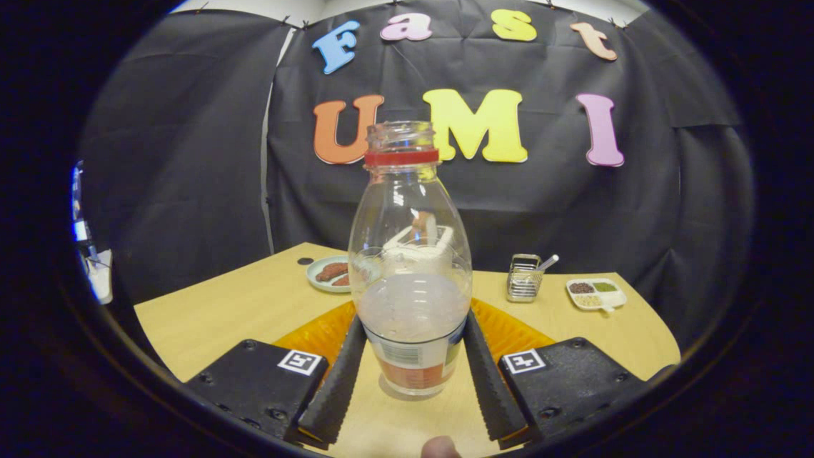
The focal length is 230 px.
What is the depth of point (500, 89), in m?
0.649
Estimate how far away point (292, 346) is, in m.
0.079
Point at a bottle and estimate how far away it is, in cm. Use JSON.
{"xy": [410, 266], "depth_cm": 9.2}
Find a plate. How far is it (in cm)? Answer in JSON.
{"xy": [325, 285], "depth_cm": 50.5}
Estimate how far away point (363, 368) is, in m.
0.280
